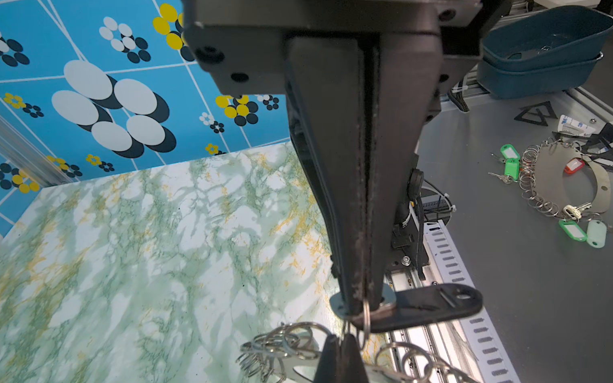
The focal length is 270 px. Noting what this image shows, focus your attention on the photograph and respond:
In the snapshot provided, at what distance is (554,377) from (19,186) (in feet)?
3.394

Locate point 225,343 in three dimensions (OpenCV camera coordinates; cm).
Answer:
(-10.7, 19.5, 38.6)

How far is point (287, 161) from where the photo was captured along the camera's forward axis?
61.2 cm

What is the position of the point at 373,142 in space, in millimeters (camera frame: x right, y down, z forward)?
(20, -14, 78)

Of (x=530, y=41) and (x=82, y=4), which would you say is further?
(x=530, y=41)

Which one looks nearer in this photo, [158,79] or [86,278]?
[86,278]

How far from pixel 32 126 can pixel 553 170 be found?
3.516ft

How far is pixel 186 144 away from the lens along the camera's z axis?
72.6cm

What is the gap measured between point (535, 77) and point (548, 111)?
7.7cm

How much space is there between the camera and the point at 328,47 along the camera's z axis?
0.073m

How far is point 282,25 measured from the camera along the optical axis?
72mm

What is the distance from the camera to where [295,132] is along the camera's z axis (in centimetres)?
10.7

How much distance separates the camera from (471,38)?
9.5 cm

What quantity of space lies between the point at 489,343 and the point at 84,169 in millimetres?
933

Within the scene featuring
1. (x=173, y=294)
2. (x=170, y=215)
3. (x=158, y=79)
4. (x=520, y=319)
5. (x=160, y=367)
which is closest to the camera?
(x=520, y=319)

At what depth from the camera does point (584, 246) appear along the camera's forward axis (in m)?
0.354

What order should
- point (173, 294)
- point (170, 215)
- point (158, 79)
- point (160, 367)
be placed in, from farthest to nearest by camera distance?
1. point (158, 79)
2. point (170, 215)
3. point (173, 294)
4. point (160, 367)

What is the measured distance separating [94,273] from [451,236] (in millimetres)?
608

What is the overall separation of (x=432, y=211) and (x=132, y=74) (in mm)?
646

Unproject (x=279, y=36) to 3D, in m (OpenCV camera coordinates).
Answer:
(-0.007, -0.040, 0.076)

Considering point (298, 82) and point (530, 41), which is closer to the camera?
point (298, 82)

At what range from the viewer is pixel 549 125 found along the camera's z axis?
51.3 cm

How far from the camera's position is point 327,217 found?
0.094m
